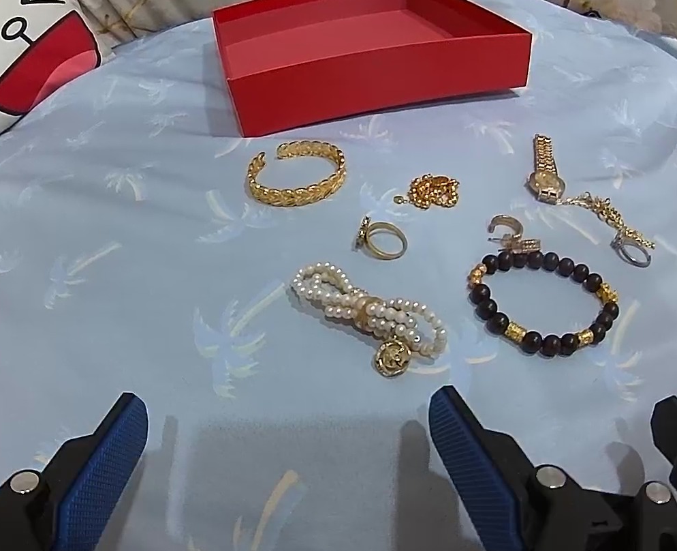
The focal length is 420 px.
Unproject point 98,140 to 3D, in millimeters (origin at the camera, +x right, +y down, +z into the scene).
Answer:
(-207, -121, 310)

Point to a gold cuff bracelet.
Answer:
(296,172)

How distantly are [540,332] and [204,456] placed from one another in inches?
5.36

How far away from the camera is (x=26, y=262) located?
202 millimetres

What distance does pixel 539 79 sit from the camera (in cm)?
33.8

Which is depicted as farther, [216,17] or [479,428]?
[216,17]

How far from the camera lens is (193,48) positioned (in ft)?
1.399

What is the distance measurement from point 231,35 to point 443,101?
274 mm

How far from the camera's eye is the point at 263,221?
0.696 feet

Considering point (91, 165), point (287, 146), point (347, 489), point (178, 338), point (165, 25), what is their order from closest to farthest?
point (347, 489) < point (178, 338) < point (287, 146) < point (91, 165) < point (165, 25)

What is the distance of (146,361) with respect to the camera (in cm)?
15.4

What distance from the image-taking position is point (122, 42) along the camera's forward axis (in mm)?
540

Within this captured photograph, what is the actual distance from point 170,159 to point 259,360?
0.604 feet

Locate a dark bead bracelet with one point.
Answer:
(543, 305)

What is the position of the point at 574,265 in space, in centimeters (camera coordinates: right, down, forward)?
(11.1, -0.5, 17.4)

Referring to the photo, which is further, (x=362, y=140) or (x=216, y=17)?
(x=216, y=17)

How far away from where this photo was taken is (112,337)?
163 millimetres

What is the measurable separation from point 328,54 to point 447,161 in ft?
0.681

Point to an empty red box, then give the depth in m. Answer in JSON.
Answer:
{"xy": [372, 61], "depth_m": 0.262}

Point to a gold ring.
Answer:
(381, 240)

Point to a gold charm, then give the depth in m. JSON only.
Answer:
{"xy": [393, 359], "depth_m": 0.147}

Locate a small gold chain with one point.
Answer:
(432,191)

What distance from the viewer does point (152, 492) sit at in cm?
11.7
